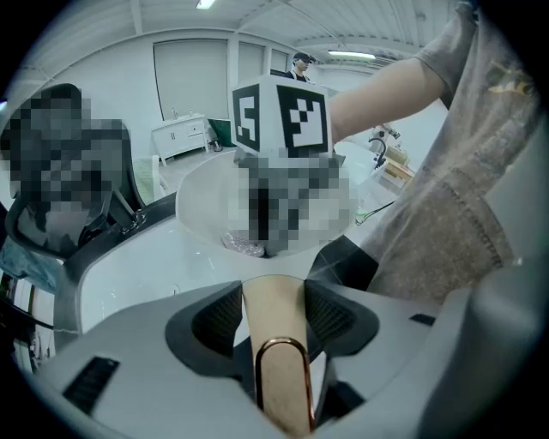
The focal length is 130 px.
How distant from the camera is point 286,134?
7.7 cm

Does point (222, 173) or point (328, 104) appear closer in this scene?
point (328, 104)

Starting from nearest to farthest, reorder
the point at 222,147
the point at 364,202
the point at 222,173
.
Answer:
1. the point at 222,173
2. the point at 364,202
3. the point at 222,147

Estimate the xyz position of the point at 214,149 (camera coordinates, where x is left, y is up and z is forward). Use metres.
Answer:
(1.267, 1.500, 2.464)

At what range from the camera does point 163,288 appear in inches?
6.84

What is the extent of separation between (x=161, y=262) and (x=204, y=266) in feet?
0.334

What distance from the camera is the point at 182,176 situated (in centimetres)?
179.4

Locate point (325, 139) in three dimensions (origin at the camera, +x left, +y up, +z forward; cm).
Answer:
(-4.6, 6.9, 9.8)

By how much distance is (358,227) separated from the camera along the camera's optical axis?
50.06 inches

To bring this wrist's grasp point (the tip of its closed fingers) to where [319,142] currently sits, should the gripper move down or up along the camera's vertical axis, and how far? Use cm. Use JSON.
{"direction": "up", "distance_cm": 11.7}

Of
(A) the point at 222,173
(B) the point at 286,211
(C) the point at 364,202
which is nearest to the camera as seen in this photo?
(B) the point at 286,211

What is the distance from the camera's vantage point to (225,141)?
2.482 meters

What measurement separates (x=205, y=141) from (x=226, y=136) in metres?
0.464

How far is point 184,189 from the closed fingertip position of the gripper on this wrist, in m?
0.203

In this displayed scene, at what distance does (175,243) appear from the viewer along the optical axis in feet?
0.771

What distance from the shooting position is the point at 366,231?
124.6cm

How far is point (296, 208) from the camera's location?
138 millimetres

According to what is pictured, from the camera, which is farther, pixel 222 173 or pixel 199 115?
pixel 199 115

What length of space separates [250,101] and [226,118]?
3765mm

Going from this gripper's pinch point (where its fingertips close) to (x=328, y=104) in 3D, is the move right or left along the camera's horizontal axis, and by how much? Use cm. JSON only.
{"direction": "right", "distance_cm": 4.1}

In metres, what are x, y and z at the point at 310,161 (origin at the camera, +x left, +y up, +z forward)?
(-0.031, 0.047, 0.099)

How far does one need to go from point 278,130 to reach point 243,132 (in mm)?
48

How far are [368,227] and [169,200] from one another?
1.696 m

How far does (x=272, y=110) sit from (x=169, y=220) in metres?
0.334

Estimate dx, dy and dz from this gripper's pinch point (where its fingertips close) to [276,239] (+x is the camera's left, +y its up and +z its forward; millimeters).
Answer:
(4, 27, 51)

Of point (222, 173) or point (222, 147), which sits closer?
point (222, 173)

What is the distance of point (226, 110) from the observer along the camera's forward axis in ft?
8.289
